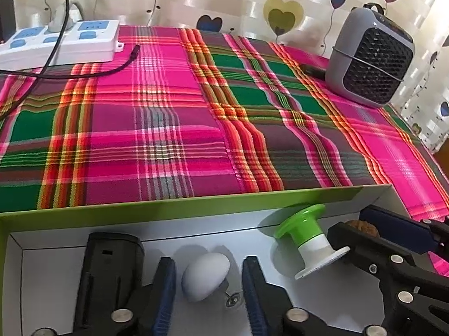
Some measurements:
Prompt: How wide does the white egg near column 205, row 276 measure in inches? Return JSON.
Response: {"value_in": 0.6}

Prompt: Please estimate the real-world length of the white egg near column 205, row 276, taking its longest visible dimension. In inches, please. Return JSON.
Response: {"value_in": 1.0}

